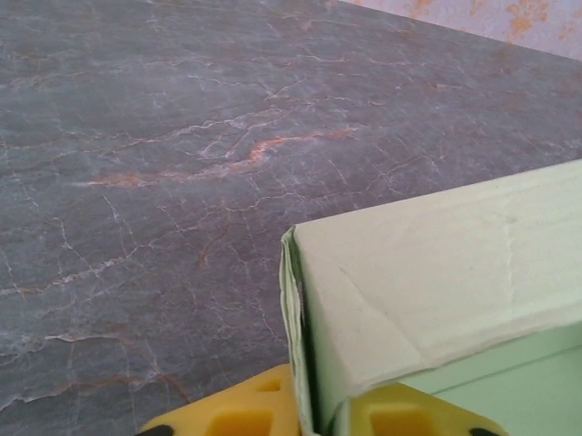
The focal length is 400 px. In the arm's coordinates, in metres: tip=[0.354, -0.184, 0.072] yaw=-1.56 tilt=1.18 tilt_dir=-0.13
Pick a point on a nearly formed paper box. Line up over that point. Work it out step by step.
Nearly formed paper box: at (442, 290)
Where the gripper would land: (320, 386)
Error right in the picture ≈ 0.010 m
Error up in the picture ≈ 0.004 m
Picture right, in the arm's axes = (cos(yaw), sin(yaw)) = (cos(-1.56), sin(-1.56)) = (0.011, -1.000)
Picture up, in the arm's axes = (-sin(yaw), cos(yaw)) = (1.000, 0.011)
Move = error right × picture right + error up × picture up = 0.010 × (0.011, -1.000) + 0.004 × (1.000, 0.011) = (0.004, -0.010) m
Target = tip + move = (0.354, -0.184) + (0.004, -0.010) = (0.358, -0.194) m
Length of the move = √(0.004² + (-0.010)²) = 0.011 m
Lined up to begin with (within 0.02 m)? 0.011 < 0.02, so yes
